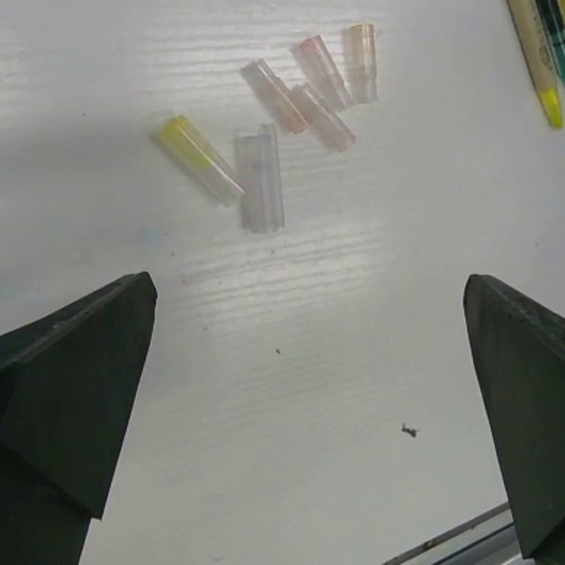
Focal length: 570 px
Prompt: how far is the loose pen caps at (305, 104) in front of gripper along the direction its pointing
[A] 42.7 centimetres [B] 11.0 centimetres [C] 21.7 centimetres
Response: B

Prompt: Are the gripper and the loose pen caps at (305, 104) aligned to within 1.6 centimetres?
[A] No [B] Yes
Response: A

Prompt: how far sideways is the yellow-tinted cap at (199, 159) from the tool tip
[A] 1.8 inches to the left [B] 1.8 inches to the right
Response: A

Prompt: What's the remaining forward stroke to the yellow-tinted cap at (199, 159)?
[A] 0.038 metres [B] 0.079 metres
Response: B

